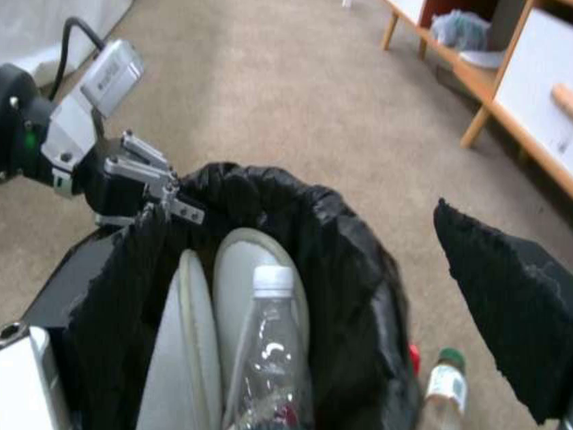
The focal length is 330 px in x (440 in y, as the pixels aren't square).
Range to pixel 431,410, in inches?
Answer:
19.1 in
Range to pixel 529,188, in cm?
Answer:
99.9 cm
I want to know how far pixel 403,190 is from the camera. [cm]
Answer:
89.3 cm
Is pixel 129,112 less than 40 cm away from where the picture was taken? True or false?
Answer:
false
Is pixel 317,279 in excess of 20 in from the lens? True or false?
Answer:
false
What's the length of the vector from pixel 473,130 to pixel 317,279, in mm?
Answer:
1027 mm
